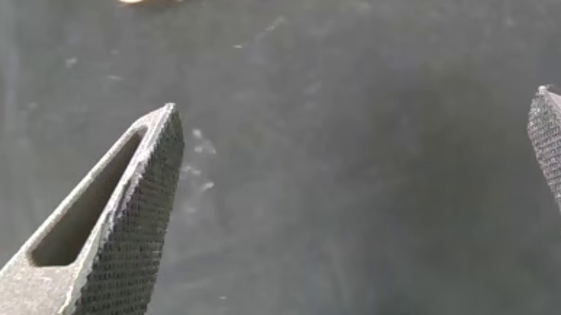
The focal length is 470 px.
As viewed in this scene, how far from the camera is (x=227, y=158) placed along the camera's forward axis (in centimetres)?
44.2

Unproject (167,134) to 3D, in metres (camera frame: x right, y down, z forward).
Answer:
(-0.027, -0.006, 0.115)

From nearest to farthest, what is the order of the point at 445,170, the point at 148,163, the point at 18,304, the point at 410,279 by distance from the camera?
the point at 18,304
the point at 148,163
the point at 410,279
the point at 445,170

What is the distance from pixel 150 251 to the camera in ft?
0.345

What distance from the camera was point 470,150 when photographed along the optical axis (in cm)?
40.1

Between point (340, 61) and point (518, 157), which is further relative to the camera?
point (340, 61)

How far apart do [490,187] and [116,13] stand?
431mm

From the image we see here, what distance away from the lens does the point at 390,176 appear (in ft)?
1.333

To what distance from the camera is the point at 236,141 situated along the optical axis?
0.446 meters

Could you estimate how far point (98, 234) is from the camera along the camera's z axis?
0.085 metres

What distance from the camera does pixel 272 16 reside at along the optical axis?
0.491 m

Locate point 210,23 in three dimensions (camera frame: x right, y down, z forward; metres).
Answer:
(-0.074, -0.143, 0.502)

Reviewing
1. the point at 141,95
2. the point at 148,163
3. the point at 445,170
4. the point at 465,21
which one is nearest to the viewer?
the point at 148,163

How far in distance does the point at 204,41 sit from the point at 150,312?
0.268 metres

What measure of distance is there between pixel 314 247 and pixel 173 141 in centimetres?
29.4

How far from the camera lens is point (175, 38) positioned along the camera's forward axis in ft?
1.653

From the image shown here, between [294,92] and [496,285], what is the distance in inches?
9.61

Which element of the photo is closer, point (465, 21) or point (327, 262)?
point (327, 262)

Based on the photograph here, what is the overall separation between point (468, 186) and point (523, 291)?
0.299 feet

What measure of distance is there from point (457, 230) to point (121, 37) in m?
0.396

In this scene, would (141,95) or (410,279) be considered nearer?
(410,279)

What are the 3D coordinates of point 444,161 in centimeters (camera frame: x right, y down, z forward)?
(14.3, 0.4, 40.1)

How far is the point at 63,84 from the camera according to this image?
1.671 feet
